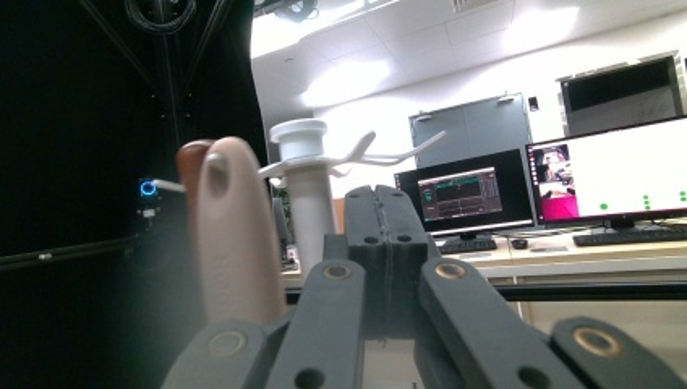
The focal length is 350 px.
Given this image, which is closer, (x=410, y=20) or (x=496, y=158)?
(x=496, y=158)

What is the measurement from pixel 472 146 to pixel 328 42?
6.367ft

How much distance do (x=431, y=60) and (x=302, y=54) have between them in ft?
4.927

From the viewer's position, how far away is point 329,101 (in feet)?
15.485

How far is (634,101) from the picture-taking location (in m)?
3.610

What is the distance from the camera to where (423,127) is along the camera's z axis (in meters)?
4.206

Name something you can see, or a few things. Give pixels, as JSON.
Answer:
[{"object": "spoon", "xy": [235, 235]}]

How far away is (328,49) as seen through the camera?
11.874 feet

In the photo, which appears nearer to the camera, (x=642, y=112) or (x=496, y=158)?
(x=496, y=158)

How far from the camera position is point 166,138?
4.783 ft

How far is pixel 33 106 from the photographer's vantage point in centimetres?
107.5

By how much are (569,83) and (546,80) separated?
9.12 inches

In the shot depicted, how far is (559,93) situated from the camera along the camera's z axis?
3876 millimetres

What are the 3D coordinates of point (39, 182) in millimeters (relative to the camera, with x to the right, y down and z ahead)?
(-925, -38, 1067)

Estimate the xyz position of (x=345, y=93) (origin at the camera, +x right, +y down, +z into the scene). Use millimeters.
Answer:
(54, -1311, 4540)

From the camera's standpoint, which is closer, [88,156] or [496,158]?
[88,156]

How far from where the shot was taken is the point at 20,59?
1.058 metres

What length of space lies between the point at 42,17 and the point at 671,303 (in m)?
2.155
